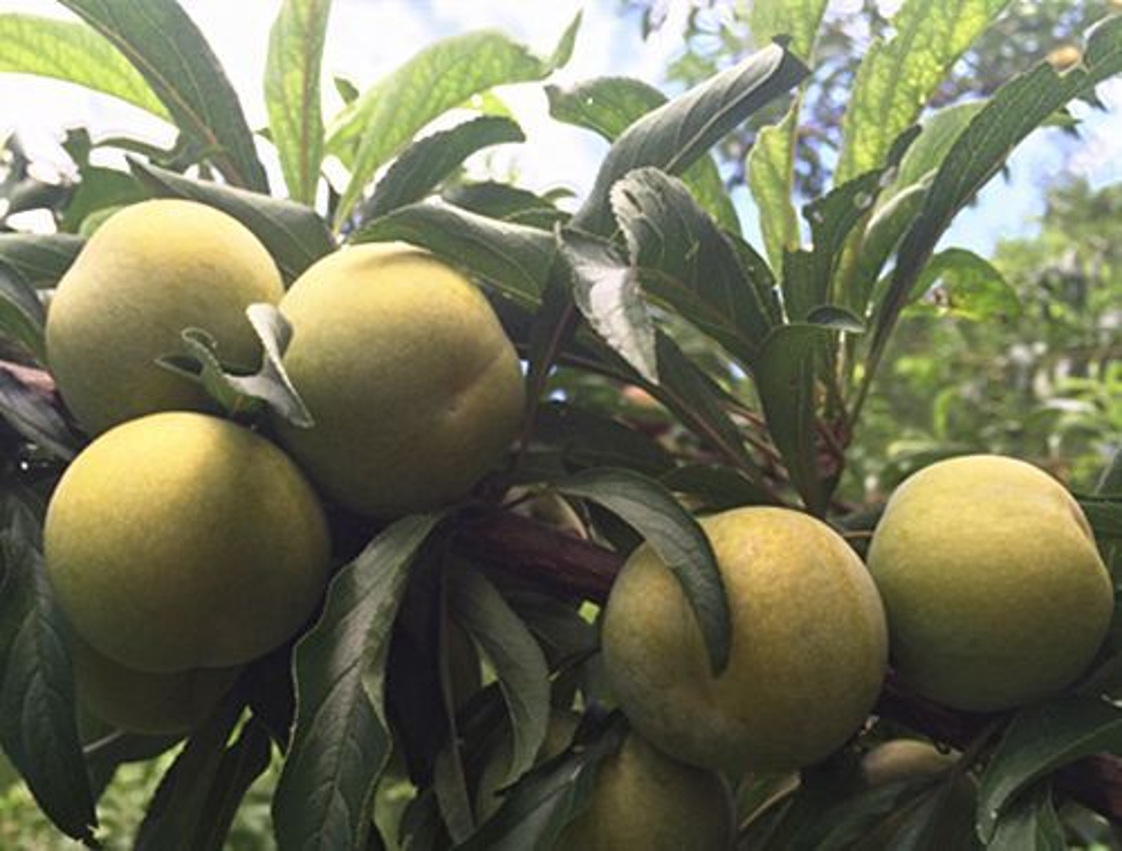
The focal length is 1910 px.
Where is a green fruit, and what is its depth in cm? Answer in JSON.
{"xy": [770, 647], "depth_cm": 33.8}
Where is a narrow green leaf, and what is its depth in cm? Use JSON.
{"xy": [429, 97], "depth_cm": 43.6}
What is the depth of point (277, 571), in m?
0.350
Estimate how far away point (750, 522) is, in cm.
35.3
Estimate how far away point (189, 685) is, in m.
0.387
